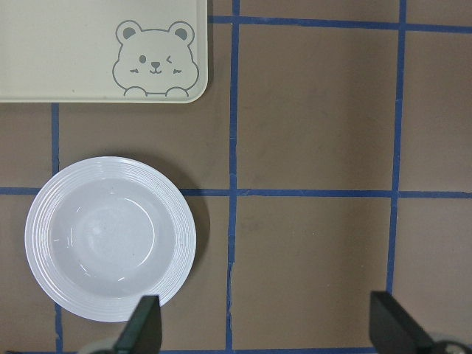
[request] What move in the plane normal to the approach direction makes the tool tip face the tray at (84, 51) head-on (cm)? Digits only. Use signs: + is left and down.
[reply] [21.9, -19.3]
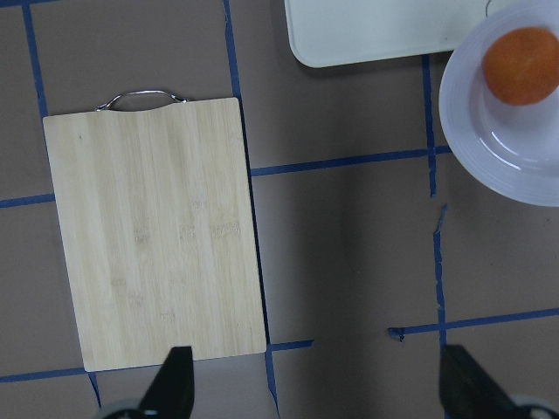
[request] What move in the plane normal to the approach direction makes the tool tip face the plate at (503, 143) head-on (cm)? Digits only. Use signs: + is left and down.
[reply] [-21.4, -9.7]
